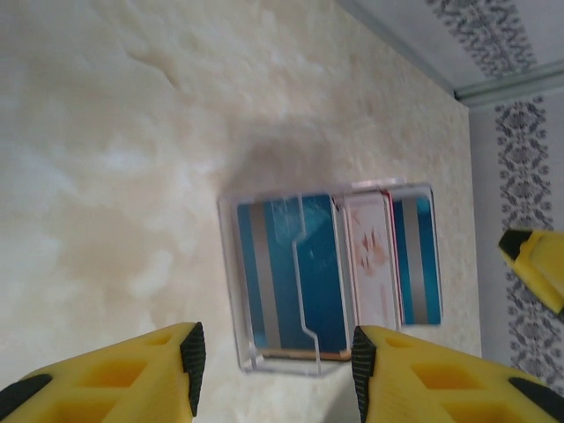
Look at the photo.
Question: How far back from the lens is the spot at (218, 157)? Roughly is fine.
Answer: 0.20 meters.

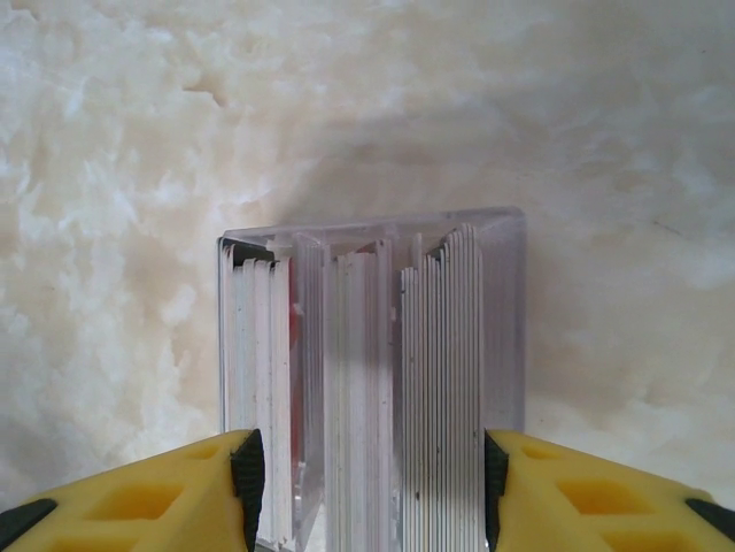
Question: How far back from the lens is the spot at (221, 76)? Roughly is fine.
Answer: 0.21 meters.

